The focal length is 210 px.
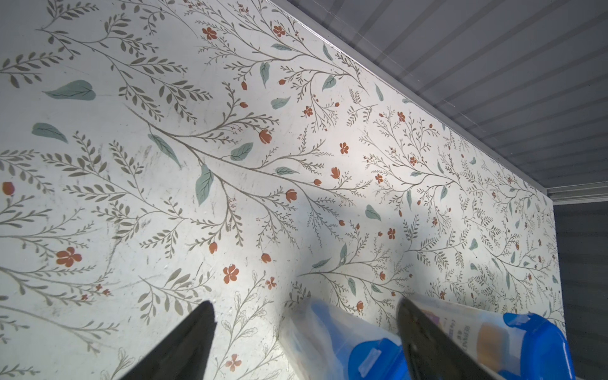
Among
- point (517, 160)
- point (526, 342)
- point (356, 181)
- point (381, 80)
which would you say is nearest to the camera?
point (526, 342)

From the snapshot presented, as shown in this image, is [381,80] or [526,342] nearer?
[526,342]

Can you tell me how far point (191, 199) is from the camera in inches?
8.45

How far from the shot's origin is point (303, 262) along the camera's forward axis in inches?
10.07

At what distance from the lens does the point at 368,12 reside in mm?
318

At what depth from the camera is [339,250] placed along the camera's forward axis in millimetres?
280

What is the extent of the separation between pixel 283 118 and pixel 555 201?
2.814ft

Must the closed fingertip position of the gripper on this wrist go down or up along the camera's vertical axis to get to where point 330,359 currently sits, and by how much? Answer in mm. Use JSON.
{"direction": "down", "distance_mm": 60}

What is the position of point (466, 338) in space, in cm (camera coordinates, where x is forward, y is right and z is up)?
(23.6, 18.3, -15.5)

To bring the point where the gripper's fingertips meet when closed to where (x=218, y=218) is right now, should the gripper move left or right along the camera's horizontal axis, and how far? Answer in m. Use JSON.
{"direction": "left", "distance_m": 0.088}

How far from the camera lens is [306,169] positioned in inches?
10.88

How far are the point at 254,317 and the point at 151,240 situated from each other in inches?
4.88

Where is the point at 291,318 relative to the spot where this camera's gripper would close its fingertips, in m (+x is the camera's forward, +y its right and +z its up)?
(0.136, -0.012, -0.081)

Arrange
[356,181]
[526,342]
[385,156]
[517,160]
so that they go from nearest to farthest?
[526,342]
[356,181]
[385,156]
[517,160]

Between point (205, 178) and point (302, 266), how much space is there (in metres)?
0.145

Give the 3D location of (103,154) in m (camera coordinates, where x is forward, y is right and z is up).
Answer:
(0.190, -0.179, 0.030)

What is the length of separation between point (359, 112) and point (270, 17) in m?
0.175

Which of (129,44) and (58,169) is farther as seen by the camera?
(129,44)

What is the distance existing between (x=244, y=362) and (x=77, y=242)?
0.590 ft

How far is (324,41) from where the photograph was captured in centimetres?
32.3

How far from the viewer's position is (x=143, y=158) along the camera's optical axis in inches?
7.97

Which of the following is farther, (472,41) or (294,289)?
(472,41)

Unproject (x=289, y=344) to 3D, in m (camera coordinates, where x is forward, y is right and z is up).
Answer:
(0.207, -0.013, -0.141)

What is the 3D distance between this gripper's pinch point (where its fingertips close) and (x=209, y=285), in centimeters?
15.2

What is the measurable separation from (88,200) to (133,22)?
6.74 inches

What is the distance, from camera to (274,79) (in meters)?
0.276

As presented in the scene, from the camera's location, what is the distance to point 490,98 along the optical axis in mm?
401
